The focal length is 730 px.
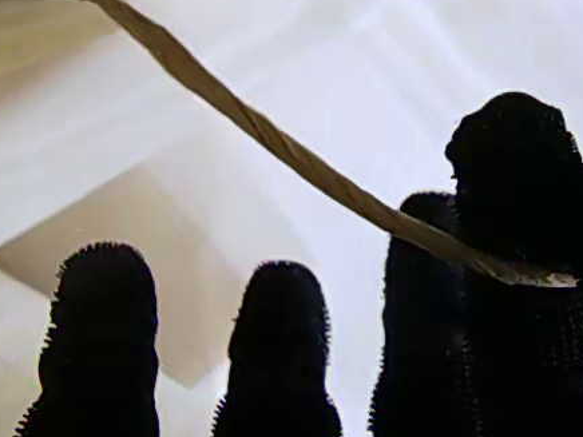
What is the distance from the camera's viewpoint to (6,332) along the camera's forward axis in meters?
0.428

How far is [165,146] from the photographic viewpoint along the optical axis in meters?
0.499

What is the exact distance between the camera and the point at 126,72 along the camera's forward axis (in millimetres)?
502

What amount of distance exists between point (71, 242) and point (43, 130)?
7.0 cm

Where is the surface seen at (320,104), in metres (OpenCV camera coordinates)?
(0.023, -0.087, 0.558)

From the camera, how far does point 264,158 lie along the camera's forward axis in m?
0.526

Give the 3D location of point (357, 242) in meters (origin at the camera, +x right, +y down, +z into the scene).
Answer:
(0.049, 0.017, 0.535)

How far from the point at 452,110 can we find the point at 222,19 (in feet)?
0.665

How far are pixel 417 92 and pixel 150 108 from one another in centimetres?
21.9

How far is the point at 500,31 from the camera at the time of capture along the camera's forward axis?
2.170 feet

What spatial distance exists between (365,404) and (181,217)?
0.170 metres

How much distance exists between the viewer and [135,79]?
503 mm

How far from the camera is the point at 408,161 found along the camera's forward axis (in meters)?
0.572

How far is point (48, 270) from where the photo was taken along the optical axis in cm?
44.8

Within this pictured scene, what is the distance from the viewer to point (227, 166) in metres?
0.513

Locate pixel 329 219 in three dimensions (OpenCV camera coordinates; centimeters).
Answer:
(2.9, 0.0, 53.2)
